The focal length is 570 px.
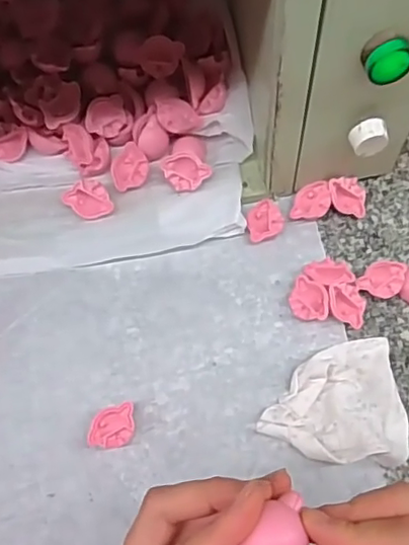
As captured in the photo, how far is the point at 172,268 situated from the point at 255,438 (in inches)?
5.79

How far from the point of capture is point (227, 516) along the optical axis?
0.20 metres

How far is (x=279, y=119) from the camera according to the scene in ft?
1.30

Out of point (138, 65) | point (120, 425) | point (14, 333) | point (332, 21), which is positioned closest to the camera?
point (332, 21)

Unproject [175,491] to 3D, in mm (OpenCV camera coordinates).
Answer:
(-12, 91, 227)

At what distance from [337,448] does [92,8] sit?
1.266 ft

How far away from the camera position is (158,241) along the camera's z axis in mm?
460

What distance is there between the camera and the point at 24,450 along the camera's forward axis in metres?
0.40

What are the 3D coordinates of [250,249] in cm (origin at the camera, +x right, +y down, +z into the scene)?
(3.7, -1.6, 46.2)

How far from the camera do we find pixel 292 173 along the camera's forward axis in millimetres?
453

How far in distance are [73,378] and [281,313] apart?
0.16m

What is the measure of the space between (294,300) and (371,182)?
0.13 m

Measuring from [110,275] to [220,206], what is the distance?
0.10m

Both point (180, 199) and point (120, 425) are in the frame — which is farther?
point (180, 199)

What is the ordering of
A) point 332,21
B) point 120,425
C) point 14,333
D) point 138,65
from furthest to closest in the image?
point 138,65
point 14,333
point 120,425
point 332,21

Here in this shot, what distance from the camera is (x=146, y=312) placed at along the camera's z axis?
0.44 m

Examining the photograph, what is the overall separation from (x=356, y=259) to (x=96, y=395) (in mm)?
228

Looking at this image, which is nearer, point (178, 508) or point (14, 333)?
point (178, 508)

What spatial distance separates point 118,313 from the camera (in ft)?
1.45

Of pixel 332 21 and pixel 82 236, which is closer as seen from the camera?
pixel 332 21

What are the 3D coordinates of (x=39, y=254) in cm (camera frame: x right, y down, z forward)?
(-12.7, -1.1, 45.5)

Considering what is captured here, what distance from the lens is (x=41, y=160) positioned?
484 millimetres

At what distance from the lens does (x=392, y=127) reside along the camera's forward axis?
0.43 metres
